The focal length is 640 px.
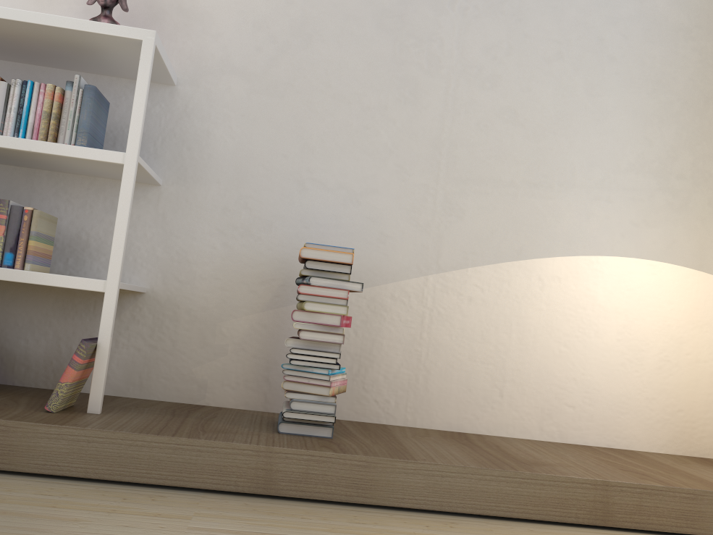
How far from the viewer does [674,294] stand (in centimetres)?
298

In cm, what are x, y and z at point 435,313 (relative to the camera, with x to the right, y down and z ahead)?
(35, 20, 285)

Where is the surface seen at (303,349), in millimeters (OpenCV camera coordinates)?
(-193, 298, 2340)

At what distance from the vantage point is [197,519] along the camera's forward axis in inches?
69.1

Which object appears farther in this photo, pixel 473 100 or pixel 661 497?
pixel 473 100

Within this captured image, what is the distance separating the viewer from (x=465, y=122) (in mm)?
2927

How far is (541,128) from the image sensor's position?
2965 mm

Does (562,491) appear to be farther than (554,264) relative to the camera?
No

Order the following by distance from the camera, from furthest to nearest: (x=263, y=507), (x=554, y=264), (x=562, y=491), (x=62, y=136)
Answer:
(x=554, y=264), (x=62, y=136), (x=562, y=491), (x=263, y=507)

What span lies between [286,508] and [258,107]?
1.70 meters

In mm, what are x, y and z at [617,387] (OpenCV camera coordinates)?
(1183, 544, 2913)

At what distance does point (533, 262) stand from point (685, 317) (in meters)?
0.76

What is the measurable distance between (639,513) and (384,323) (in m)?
1.21

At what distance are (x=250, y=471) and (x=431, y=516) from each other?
0.60 metres

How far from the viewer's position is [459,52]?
9.68 feet

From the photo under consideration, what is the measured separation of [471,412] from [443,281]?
588mm

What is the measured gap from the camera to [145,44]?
92.2 inches

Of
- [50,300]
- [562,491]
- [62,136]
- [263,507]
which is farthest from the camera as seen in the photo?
[50,300]

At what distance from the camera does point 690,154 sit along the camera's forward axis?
303cm

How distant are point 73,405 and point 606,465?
2002 millimetres

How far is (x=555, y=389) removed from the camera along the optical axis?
288cm

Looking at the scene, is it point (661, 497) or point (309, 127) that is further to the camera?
point (309, 127)

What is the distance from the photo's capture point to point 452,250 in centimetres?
288
